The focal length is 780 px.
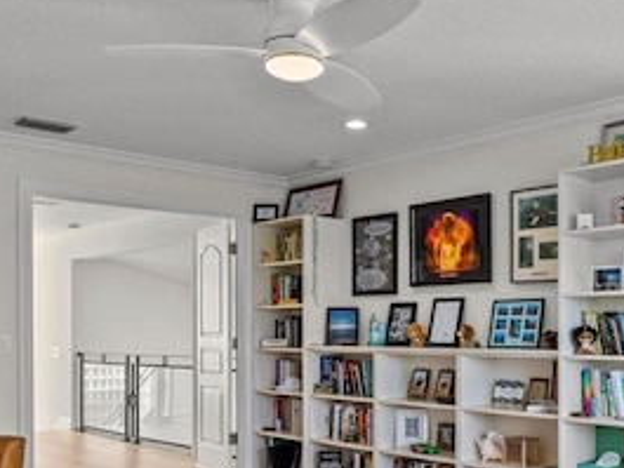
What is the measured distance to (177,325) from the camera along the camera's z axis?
9.19 metres

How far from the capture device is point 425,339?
16.0ft

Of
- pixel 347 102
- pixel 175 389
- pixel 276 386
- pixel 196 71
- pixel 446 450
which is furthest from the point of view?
pixel 175 389

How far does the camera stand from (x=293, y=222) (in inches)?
220

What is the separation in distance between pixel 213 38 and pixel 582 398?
2.43 metres

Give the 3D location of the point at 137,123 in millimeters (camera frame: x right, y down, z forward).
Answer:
(-944, -588, 4624)

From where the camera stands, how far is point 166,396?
343 inches

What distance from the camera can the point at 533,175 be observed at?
14.5 feet

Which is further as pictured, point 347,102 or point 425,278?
point 425,278

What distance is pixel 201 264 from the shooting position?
6.48m

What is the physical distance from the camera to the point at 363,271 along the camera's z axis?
17.8ft

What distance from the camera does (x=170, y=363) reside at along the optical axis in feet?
28.5

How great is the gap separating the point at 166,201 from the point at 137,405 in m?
3.87

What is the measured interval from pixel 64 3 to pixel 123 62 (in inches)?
25.2

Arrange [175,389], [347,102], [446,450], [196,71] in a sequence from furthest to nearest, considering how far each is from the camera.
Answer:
[175,389], [446,450], [196,71], [347,102]

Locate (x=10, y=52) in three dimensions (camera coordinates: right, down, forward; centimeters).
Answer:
(-122, -72, 353)

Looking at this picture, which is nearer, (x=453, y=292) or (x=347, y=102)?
(x=347, y=102)

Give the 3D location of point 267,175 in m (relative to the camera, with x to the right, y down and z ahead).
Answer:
(-0.31, -0.41, 6.01)

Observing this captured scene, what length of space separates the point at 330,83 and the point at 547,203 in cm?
190

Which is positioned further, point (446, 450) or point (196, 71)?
point (446, 450)

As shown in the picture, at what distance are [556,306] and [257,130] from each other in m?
1.99

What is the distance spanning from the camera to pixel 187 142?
16.5 feet

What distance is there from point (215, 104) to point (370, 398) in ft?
6.72
